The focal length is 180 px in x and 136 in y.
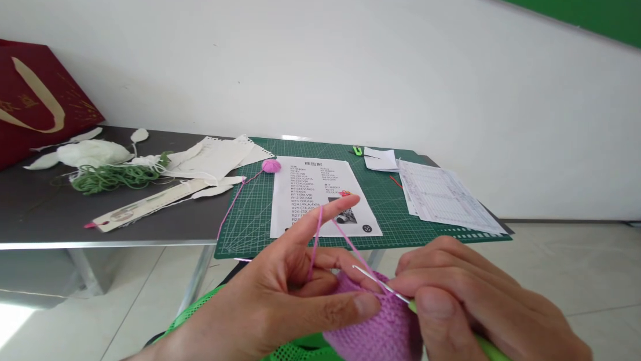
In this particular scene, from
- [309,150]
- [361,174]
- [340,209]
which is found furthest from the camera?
[309,150]

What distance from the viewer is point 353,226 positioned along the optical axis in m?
0.36

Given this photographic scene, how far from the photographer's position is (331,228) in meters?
0.35

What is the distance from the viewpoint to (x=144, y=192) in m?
0.33

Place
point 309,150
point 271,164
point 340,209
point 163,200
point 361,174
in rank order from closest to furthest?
point 340,209
point 163,200
point 271,164
point 361,174
point 309,150

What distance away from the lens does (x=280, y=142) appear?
1.841 ft

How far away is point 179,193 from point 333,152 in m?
0.42

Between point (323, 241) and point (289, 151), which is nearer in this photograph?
point (323, 241)

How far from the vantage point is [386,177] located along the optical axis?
0.53m

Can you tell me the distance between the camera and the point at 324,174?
1.552ft

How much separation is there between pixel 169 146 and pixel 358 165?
19.56 inches

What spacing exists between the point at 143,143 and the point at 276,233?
0.45m

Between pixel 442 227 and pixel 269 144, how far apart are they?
0.51m

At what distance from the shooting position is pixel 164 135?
0.46 metres

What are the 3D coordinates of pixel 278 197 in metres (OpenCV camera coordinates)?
(-0.088, 0.047, 0.378)

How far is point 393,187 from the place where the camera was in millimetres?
488

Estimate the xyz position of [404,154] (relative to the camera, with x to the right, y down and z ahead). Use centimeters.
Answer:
(29.0, -11.9, 64.7)

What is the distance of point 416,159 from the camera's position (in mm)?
644

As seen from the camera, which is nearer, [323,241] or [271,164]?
[323,241]

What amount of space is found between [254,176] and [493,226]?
57.0 centimetres

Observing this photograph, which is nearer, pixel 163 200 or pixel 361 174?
pixel 163 200

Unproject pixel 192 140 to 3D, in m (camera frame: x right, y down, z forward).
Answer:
(-0.337, -0.140, 0.470)

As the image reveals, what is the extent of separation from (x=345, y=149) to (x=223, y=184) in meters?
0.40
